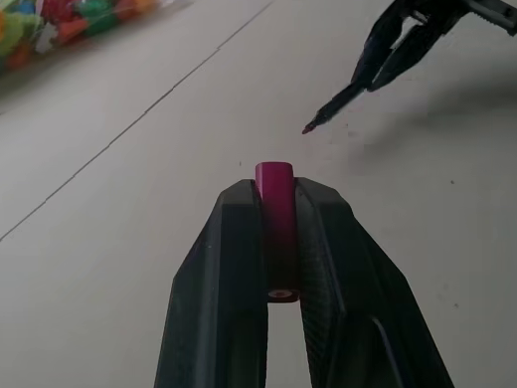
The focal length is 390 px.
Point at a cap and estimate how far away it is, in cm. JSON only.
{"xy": [273, 202], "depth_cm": 8.8}
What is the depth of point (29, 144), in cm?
29.4
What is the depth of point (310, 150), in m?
0.256
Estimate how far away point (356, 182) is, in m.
0.232
